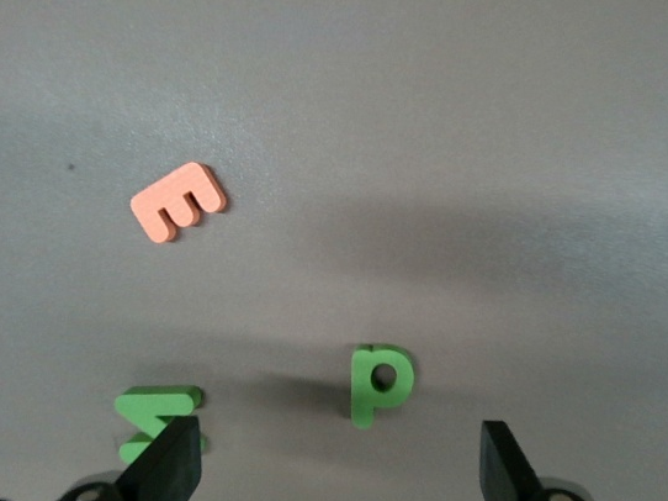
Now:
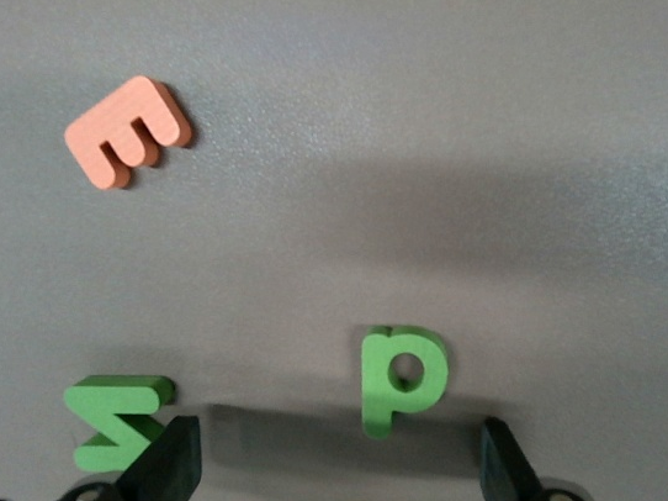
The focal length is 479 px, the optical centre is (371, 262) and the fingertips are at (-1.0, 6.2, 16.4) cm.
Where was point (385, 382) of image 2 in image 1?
[368, 386]
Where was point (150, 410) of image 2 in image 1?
[186, 412]
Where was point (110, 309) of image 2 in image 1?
[153, 333]
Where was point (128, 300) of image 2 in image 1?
[169, 326]
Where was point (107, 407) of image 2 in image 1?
[151, 411]
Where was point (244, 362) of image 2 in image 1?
[260, 372]
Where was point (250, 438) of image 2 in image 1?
[263, 433]
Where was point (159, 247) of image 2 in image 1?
[196, 285]
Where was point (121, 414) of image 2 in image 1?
[161, 415]
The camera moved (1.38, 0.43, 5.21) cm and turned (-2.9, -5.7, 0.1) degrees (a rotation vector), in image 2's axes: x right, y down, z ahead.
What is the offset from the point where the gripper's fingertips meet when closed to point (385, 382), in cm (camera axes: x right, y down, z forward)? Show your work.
Same point in image 1: (368, 386)
Lens distortion: small
With the camera's turn undone = (368, 386) rotated by (2.9, 5.7, -0.1) degrees = (416, 361)
Shift in x = 416 - 385 = 31 px
Pixels from centre = 416 - 371 = 45 px
Depth = (focal length * move right - pixels from centre * move ahead) / shift = (479 * 1.38 - 45 * 5.21) / 31 = (661.02 - 234.45) / 31 = 426.57 / 31 = 13.8 cm
Right of the camera = (x - centre x) * depth / focal length = (385 - 371) * 13.8 / 479 = 0.4 cm
Down from the camera = (y - centre y) * depth / focal length = (382 - 262) * 13.8 / 479 = 3.5 cm
Offset = (right, down, depth) - fingertips = (0.4, 3.5, 13.8) - (-1.0, 6.2, 16.4) = (1.4, -2.7, -2.6) cm
Would the fingertips close on that exact spot? no
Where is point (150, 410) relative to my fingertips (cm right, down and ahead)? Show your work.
Same point in image 1: (186, 412)
Lens distortion: small
With the camera's turn undone = (186, 412) rotated by (2.9, 5.7, -0.1) degrees = (241, 382)
Shift in x = 241 - 150 = 91 px
Pixels from centre = 241 - 371 = -130 px
Depth = (focal length * move right - pixels from centre * move ahead) / shift = (479 * 1.38 - (-130) * 5.21) / 91 = (661.02 - (-677.3)) / 91 = 1338.32 / 91 = 14.7 cm
Right of the camera = (x - centre x) * depth / focal length = (150 - 371) * 14.7 / 479 = -6.8 cm
Down from the camera = (y - centre y) * depth / focal length = (410 - 262) * 14.7 / 479 = 4.5 cm
Offset = (right, down, depth) - fingertips = (-6.8, 4.5, 14.7) - (-1.0, 6.2, 16.4) = (-5.8, -1.7, -1.7) cm
Would the fingertips close on that exact spot? no
